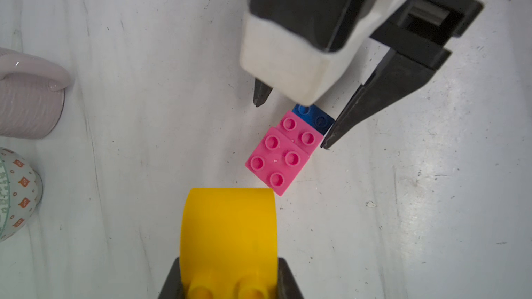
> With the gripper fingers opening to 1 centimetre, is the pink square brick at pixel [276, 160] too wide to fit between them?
Yes.
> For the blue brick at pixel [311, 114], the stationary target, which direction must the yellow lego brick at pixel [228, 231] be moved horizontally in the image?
Right.
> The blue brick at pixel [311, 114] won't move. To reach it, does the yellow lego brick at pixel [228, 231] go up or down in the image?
Up.
